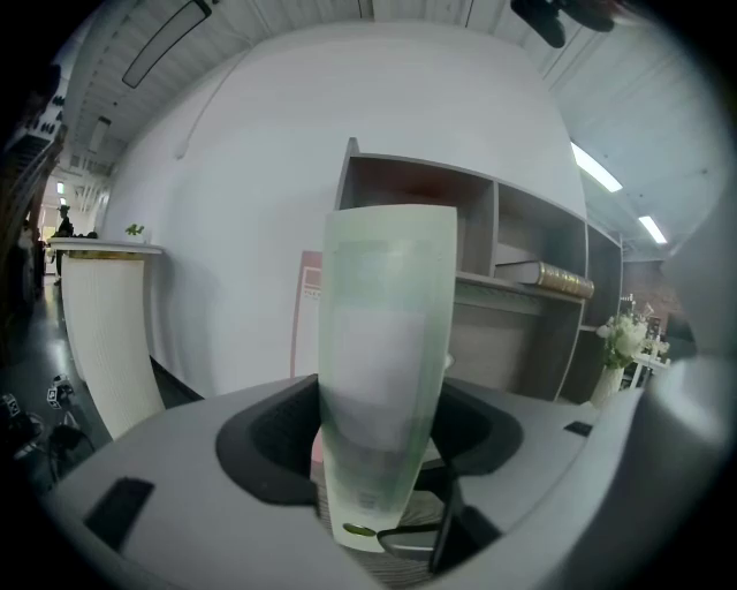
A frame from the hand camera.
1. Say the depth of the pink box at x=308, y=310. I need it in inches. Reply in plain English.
About 7.6 inches from the camera.
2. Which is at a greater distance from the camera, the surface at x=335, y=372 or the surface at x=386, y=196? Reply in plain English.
I think the surface at x=386, y=196.
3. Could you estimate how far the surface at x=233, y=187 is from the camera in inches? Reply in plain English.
Maybe 18.3 inches.
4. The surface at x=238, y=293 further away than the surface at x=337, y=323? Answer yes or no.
Yes
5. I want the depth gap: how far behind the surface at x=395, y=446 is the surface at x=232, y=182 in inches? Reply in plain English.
The surface at x=232, y=182 sits 15.7 inches further back.
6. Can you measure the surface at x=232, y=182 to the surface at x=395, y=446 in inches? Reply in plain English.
That's roughly 31.6 inches.
